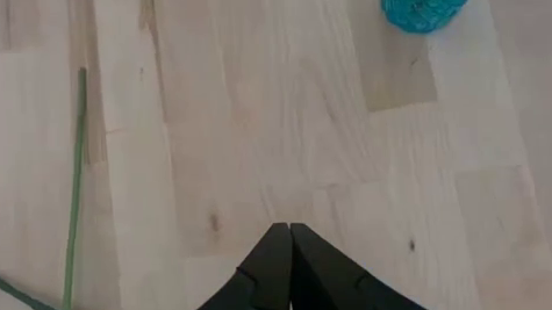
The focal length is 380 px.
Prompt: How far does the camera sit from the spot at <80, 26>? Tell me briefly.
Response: Approximately 28.7 centimetres.

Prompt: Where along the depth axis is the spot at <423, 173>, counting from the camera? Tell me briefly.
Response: Looks like 25.4 centimetres.

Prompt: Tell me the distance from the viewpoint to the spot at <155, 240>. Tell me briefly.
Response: 25.7 centimetres or so.

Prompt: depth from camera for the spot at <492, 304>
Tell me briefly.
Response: About 23.9 centimetres.

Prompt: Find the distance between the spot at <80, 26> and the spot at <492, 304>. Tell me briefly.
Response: Close to 35.1 centimetres.

